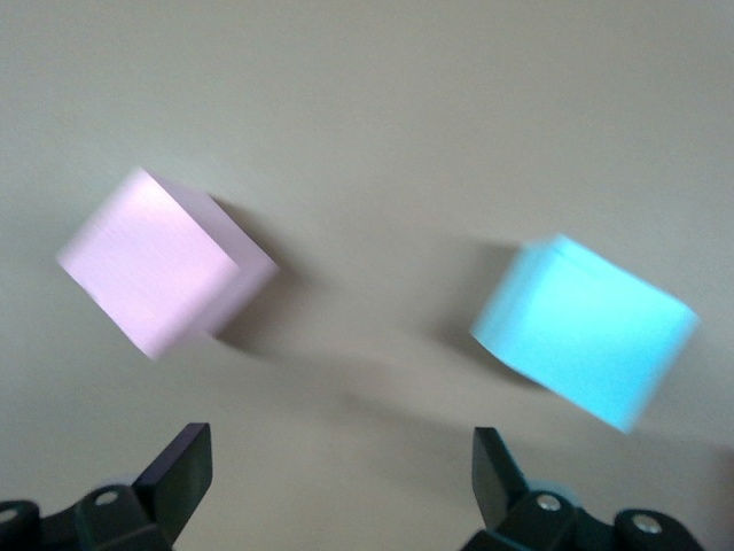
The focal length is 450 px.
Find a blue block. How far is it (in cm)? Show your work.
Position in the image: (577, 324)
Edges: (549, 388), (618, 267)
Apparent size = √((618 - 549)² + (388 - 267)²) = 139 px
Physical size ≈ 5.8 cm
Distance from the camera = focal length × physical size / apparent size = 450 × 5.8 / 139 = 18.8 cm
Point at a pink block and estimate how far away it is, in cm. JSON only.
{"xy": [162, 257], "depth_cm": 19.8}
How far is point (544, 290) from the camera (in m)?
0.186
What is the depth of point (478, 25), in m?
0.248
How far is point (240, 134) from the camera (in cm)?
26.0
